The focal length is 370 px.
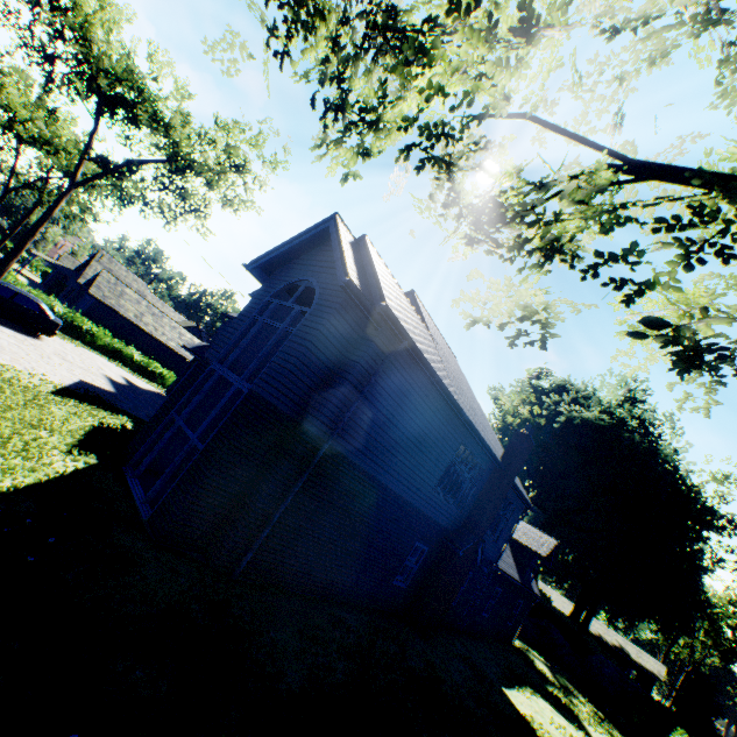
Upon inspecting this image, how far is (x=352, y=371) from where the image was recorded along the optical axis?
9.09 meters

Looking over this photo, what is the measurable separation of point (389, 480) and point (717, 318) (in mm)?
10261

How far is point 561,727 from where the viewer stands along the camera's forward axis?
46.7ft

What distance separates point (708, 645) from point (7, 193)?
11302 cm

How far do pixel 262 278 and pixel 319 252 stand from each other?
7.62 ft

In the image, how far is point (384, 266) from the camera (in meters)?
12.2

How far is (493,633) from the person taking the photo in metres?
21.6

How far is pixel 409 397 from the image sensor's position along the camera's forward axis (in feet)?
35.4

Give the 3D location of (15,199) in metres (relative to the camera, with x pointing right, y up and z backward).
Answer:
(-66.48, 31.80, -70.25)

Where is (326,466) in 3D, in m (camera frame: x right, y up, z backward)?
(-1.04, -2.45, -9.33)

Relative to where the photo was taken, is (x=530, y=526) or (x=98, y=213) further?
(x=98, y=213)

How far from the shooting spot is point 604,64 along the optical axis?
14.5ft

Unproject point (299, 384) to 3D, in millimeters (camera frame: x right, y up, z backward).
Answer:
(-1619, -389, -8810)

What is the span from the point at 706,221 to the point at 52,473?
36.0 feet

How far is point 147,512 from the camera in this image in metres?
8.28

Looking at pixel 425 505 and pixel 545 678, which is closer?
pixel 425 505

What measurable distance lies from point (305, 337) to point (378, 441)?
365cm

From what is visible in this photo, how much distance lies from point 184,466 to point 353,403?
22.0 feet

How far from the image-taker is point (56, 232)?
69825mm

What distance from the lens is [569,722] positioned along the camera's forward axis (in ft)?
52.7

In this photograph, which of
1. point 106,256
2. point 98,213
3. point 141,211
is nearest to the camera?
point 141,211

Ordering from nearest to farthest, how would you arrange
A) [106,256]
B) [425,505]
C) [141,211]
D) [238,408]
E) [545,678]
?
[238,408]
[425,505]
[545,678]
[141,211]
[106,256]
